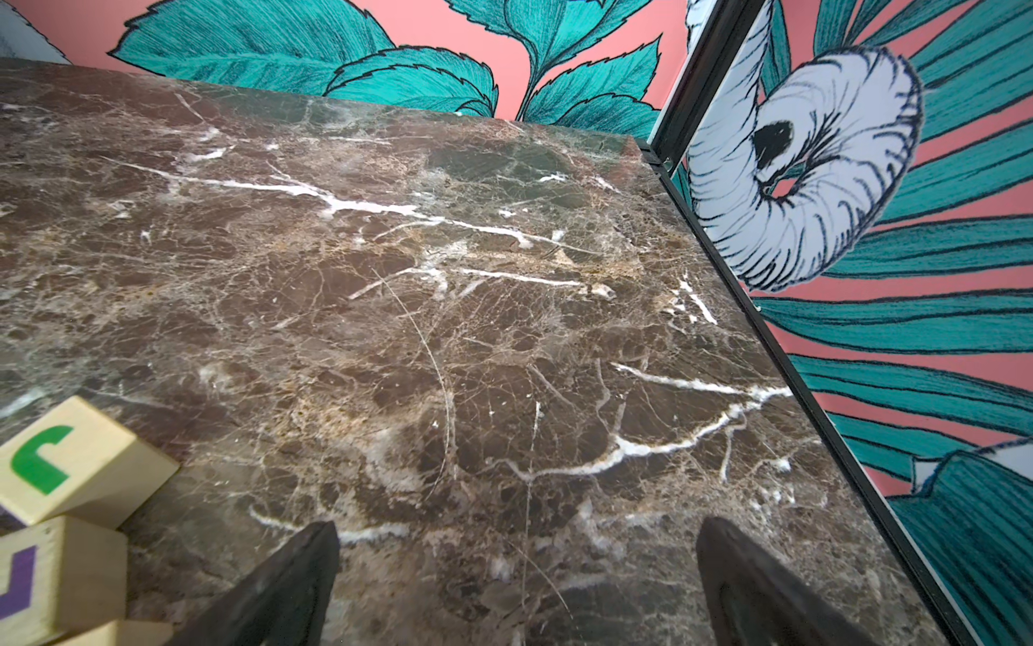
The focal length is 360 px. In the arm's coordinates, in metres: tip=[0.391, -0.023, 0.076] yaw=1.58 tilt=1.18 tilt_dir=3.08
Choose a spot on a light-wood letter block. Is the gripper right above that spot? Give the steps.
Light-wood letter block: pixel (102, 467)
Where the gripper would land: (485, 581)
Offset right in the image ~ -0.127 m
Offset up in the image ~ 0.018 m
Image right, in the arm's axes = (cos(yaw), sin(yaw)) = (cos(1.58), sin(1.58)) = (-0.009, 1.000)
Image up, in the arm's axes = (-sin(yaw), cos(yaw)) = (-1.000, -0.009)
Move = offset right * image right + offset up * image up = -0.127 * (-0.009, 1.000) + 0.018 * (-1.000, -0.009) = (-0.017, -0.127) m
New position = tip + move = (0.391, -0.023) + (-0.017, -0.127) = (0.374, -0.150) m
Length of the move = sqrt((-0.017)**2 + (-0.127)**2) = 0.128 m
Lined up (within 0.02 m)? 0.128 >= 0.02, so no
